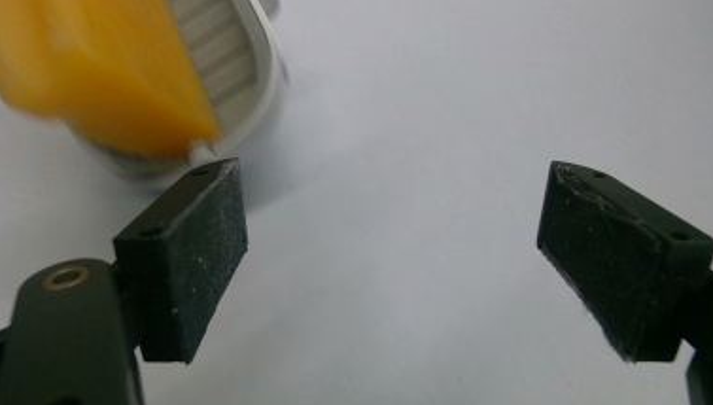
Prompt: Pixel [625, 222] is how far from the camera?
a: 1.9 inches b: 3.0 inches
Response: b

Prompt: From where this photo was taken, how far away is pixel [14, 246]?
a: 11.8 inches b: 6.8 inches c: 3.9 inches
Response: b

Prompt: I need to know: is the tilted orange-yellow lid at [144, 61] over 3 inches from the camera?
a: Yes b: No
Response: a

